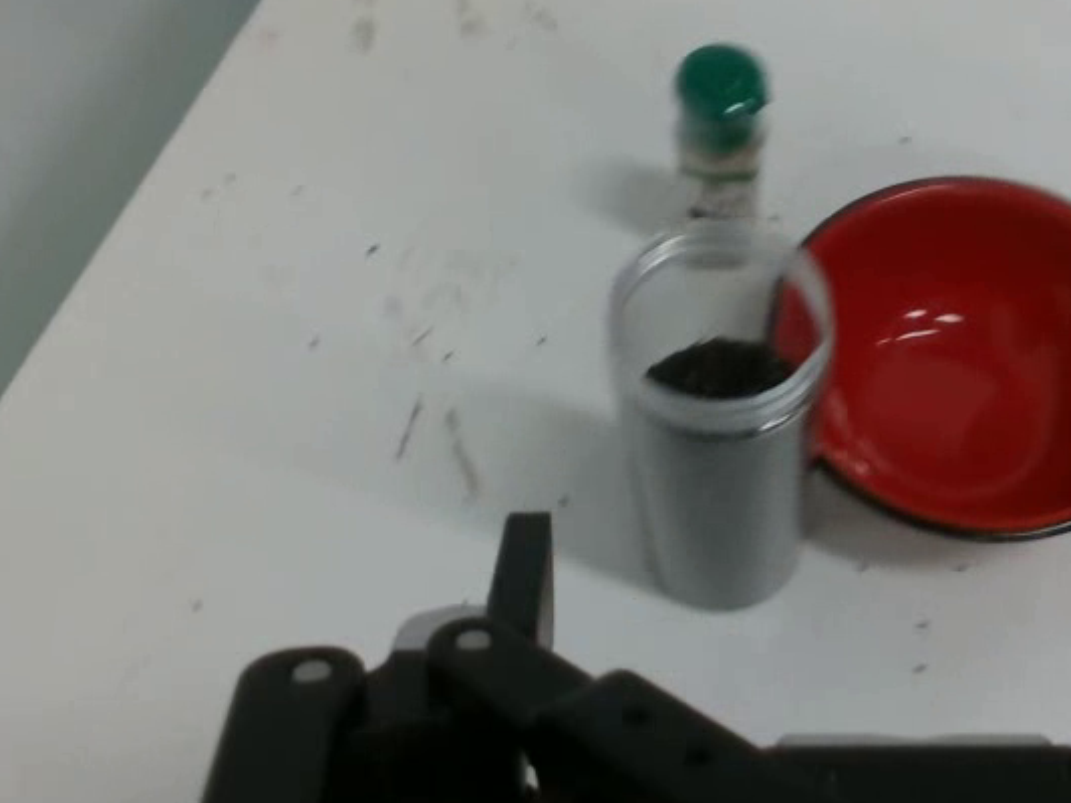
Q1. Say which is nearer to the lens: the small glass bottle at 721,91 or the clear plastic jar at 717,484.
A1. The clear plastic jar.

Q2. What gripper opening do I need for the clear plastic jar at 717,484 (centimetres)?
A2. Roughly 5.4 cm.

